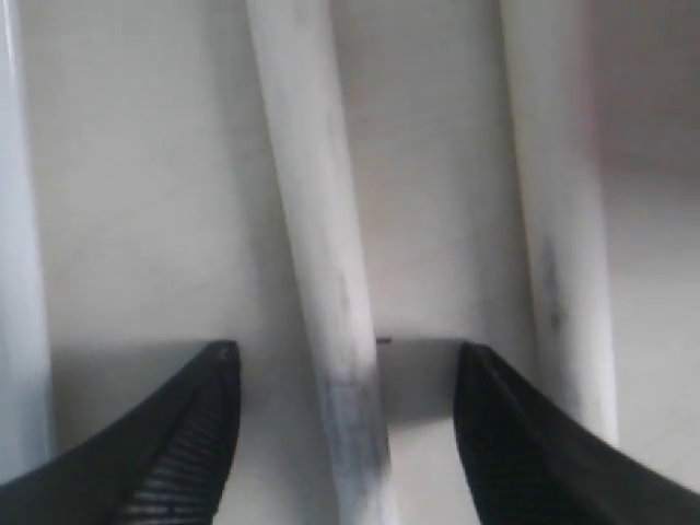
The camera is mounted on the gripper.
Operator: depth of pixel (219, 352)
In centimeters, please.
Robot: Around 10.6cm.
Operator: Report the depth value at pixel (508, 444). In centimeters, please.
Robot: Around 8.9cm.
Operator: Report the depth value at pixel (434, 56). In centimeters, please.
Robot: Around 10.3cm.
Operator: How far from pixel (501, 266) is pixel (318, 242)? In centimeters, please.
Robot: Around 4.0cm.
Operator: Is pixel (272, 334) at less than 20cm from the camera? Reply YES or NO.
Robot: YES.
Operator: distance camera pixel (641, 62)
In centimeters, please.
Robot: Around 10.5cm.
